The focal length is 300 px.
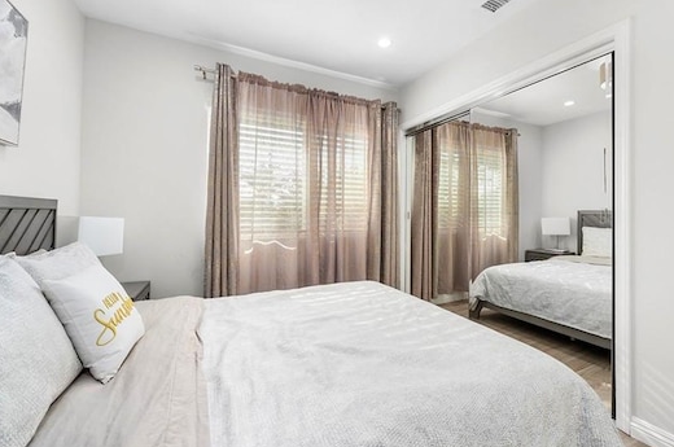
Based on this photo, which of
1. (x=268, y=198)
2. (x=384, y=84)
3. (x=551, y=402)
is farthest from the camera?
(x=384, y=84)

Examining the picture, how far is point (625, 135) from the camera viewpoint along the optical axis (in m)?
1.57

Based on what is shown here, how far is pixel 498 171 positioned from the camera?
2.59m

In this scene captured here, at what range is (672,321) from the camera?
57.1 inches

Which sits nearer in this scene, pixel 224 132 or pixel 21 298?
pixel 21 298

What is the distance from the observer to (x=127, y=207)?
257cm

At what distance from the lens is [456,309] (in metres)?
3.09

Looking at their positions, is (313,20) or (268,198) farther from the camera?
(268,198)

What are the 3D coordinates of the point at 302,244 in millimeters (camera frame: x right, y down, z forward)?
(-345, 201, 3104)

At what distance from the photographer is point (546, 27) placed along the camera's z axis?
1.97 meters

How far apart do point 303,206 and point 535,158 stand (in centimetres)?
206

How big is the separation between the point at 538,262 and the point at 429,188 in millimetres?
1362

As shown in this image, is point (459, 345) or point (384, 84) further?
point (384, 84)

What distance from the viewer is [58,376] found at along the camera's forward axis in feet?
2.82

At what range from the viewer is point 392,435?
0.79 metres

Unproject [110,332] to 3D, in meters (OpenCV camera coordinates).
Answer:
(-0.77, 0.37, 1.07)

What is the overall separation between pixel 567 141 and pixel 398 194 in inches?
70.5

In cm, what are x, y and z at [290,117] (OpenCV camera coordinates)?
(-46, -107, 299)

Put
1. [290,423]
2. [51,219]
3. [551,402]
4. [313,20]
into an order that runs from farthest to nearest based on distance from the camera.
[313,20] > [51,219] > [551,402] > [290,423]

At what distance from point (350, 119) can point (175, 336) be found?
2.66 metres

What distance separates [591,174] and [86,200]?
144 inches

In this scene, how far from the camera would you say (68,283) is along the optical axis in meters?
1.06

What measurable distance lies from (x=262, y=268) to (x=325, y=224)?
2.52ft
